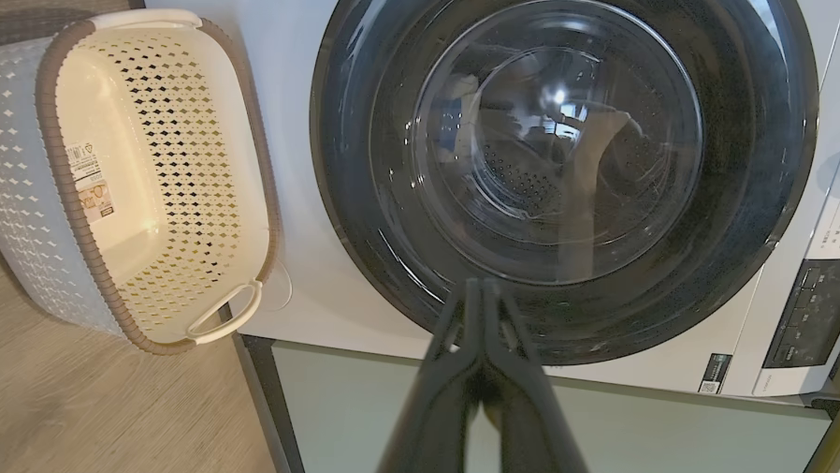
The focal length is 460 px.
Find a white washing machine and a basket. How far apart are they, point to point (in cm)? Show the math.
White washing machine: at (606, 96), depth: about 44.5 cm
Basket: at (103, 114), depth: about 46.5 cm
Gap across the image: about 52.0 cm
Depth gap = 46.5 - 44.5 = 2.0 cm
Distance = sqrt(gap across the image^2 + depth gap^2) = sqrt(52.0^2 + 2.0^2) = 52.0 cm
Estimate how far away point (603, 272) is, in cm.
48.8
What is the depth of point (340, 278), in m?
0.58
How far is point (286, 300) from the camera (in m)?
0.62
